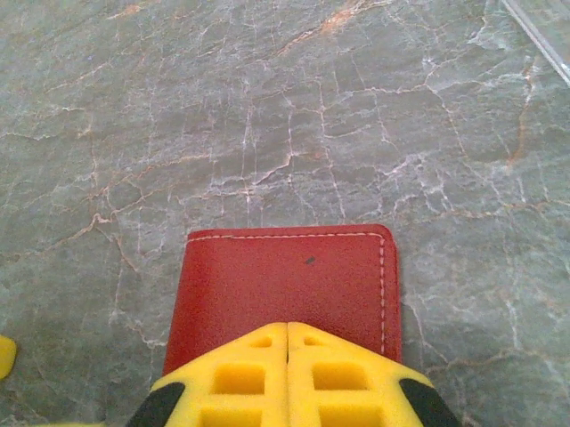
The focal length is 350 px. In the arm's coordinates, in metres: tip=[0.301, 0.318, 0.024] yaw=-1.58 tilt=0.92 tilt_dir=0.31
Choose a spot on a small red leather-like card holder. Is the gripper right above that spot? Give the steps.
Small red leather-like card holder: at (285, 271)
Spot straight below the gripper: (307, 343)
Offset right in the picture ≈ -0.004 m
Offset up in the picture ≈ 0.021 m
Picture right, in the arm's axes = (cos(yaw), sin(yaw)) = (cos(-1.58), sin(-1.58)) = (-0.009, -1.000)
Picture up, in the arm's axes = (-sin(yaw), cos(yaw)) = (1.000, -0.009)
Move = offset right × picture right + offset up × picture up = -0.004 × (-0.009, -1.000) + 0.021 × (1.000, -0.009) = (0.021, 0.004) m
Goal = tip + move = (0.301, 0.318) + (0.021, 0.004) = (0.322, 0.322) m
Distance to move = √(0.021² + 0.004²) = 0.021 m
Lined up (within 0.02 m)? 0.021 ≥ 0.02, so no
